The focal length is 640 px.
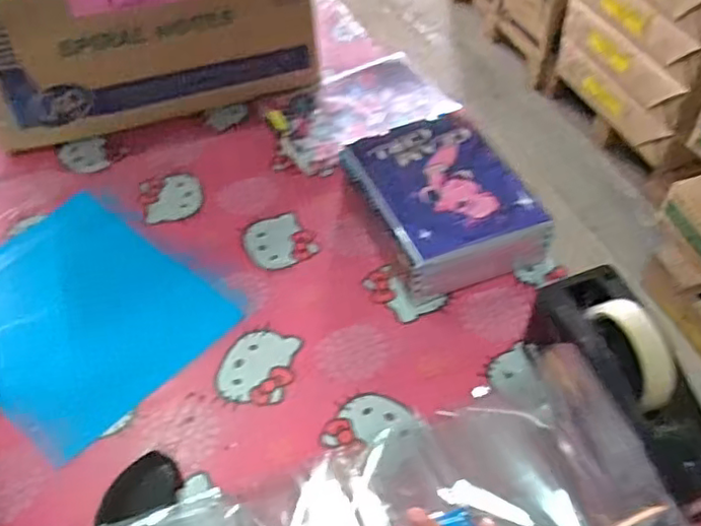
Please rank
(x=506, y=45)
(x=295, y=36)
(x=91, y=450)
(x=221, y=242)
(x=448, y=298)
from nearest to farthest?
(x=91, y=450) → (x=448, y=298) → (x=221, y=242) → (x=295, y=36) → (x=506, y=45)

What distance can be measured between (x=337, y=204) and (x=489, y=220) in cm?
19.1

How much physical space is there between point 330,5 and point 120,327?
2.068ft

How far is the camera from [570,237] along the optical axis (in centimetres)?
182.2

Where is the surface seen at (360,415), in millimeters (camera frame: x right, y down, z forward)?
(9, 136, 560)

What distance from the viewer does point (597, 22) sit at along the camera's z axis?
6.313ft

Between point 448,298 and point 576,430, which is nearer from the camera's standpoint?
point 576,430

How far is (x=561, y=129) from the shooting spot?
221.5 cm

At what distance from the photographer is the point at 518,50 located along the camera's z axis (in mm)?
2336

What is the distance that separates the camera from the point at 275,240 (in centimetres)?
71.7

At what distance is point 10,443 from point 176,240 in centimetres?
26.5

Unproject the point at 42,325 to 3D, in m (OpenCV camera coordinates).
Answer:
(-0.304, 0.063, 0.651)

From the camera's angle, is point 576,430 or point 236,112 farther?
point 236,112

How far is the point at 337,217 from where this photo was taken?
0.731 meters

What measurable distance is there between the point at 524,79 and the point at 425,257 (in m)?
1.968

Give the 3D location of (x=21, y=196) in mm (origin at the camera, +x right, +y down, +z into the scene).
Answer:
(-382, -75, 783)

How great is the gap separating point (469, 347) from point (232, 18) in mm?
491

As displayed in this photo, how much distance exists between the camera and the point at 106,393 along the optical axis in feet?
1.946

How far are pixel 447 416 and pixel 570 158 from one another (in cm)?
182.9

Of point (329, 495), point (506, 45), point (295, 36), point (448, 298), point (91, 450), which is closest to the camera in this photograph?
point (329, 495)

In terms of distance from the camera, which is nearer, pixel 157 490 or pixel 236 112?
pixel 157 490

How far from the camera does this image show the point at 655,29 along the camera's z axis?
1.672m

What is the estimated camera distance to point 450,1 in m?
2.643
